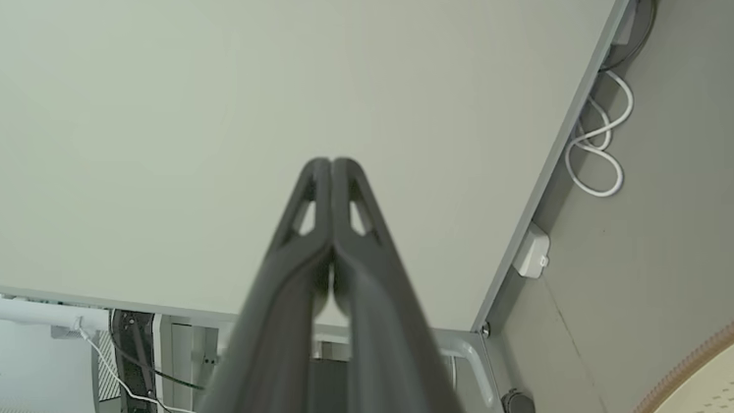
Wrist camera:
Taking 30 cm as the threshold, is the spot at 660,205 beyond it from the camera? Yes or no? yes
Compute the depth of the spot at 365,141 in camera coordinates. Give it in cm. 77.1 cm
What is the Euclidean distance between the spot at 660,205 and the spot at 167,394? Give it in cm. 111.5 cm
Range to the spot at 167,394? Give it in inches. 46.5 in
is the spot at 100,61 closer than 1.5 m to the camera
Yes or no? yes
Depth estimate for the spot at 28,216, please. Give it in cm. 81.1 cm
